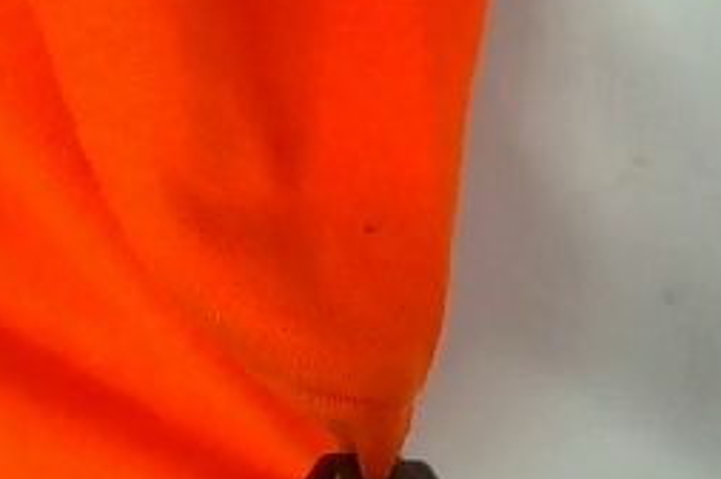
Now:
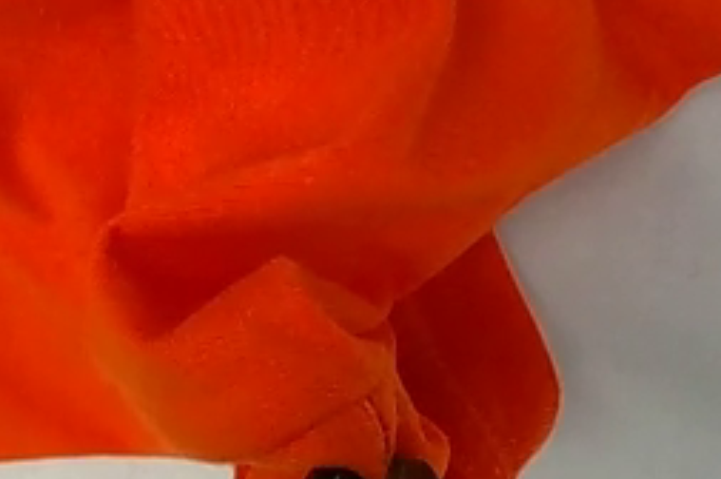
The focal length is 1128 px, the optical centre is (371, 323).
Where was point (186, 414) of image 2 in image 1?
out of view
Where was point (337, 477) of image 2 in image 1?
on the gripper
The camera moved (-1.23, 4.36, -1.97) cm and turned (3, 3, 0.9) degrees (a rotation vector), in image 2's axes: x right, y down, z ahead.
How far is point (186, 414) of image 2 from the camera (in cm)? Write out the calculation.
Same point in image 1: out of view, so can't triangulate
Estimated depth ≈ 15.8 cm
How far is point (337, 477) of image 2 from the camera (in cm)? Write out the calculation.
Same point in image 1: it moves with the camera, so can't triangulate
Estimated depth ≈ 13.5 cm
